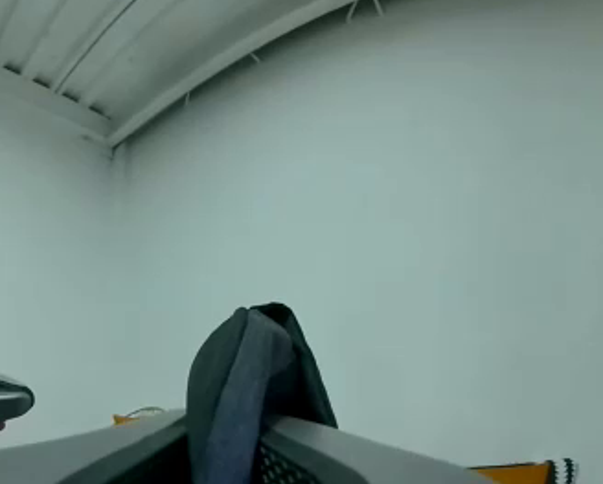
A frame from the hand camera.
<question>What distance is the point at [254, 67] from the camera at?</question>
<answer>That's 1.73 meters.</answer>
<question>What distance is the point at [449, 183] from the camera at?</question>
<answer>That's 1.15 meters.</answer>
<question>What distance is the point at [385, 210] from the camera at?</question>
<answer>That's 1.22 meters.</answer>
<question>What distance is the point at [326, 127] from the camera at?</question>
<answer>That's 1.42 meters.</answer>
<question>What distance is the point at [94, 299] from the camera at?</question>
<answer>That's 1.66 meters.</answer>
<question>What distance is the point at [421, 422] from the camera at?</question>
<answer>That's 0.96 meters.</answer>
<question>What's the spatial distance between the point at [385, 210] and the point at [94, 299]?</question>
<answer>Around 2.00 meters, point to point.</answer>
